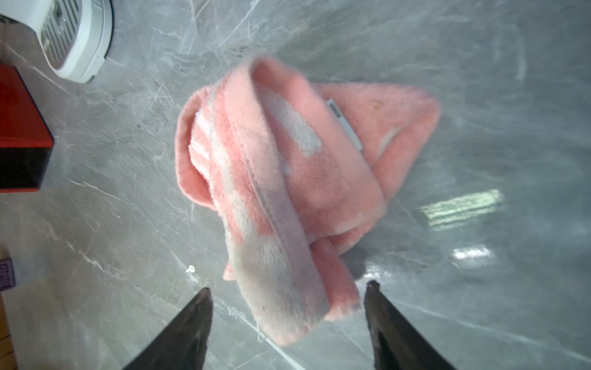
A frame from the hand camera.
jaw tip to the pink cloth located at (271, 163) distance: 2.3 in
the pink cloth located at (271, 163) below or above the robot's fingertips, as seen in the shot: above
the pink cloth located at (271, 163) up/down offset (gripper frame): up by 2.0 in
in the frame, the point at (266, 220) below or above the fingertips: above
